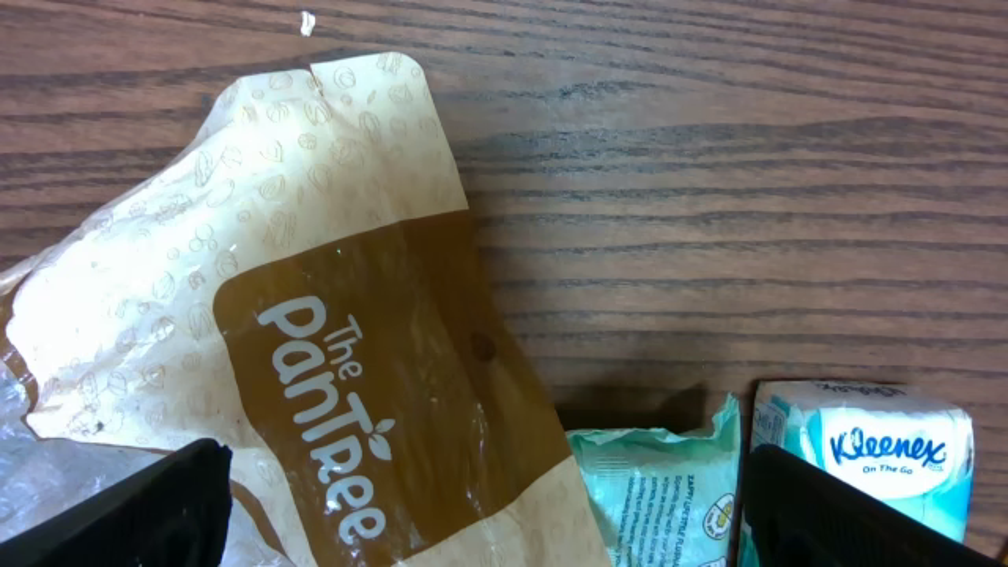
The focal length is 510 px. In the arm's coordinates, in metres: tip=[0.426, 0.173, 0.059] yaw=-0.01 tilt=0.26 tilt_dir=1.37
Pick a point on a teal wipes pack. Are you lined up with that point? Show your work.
Teal wipes pack: at (659, 474)
Spot straight below the gripper: (494, 413)
Offset right in the image ≈ 0.043 m
Offset up in the image ≈ -0.021 m
Image right, in the arm's axes = (cos(yaw), sin(yaw)) = (cos(-0.01), sin(-0.01)) = (1.000, -0.010)
Image up, in the arm's axes = (-sin(yaw), cos(yaw)) = (0.010, 1.000)
Move = offset right × image right + offset up × image up = 0.043 × (1.000, -0.010) + (-0.021) × (0.010, 1.000) = (0.043, -0.021) m
Goal = tip + move = (0.426, 0.173) + (0.043, -0.021) = (0.469, 0.152) m
Length of the move = √(0.043² + (-0.021)²) = 0.048 m
Lined up (within 0.02 m)? 0.048 ≥ 0.02, so no
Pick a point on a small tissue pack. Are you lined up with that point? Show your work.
Small tissue pack: at (887, 438)
Spot straight below the gripper: (494, 413)
Offset right in the image ≈ 0.107 m
Offset up in the image ≈ -0.014 m
Image right, in the arm's axes = (cos(yaw), sin(yaw)) = (cos(-0.01), sin(-0.01)) = (1.000, -0.010)
Image up, in the arm's axes = (-sin(yaw), cos(yaw)) = (0.010, 1.000)
Move = offset right × image right + offset up × image up = 0.107 × (1.000, -0.010) + (-0.014) × (0.010, 1.000) = (0.107, -0.015) m
Goal = tip + move = (0.426, 0.173) + (0.107, -0.015) = (0.533, 0.158) m
Length of the move = √(0.107² + (-0.015)²) = 0.108 m
Lined up (within 0.02 m)? 0.108 ≥ 0.02, so no
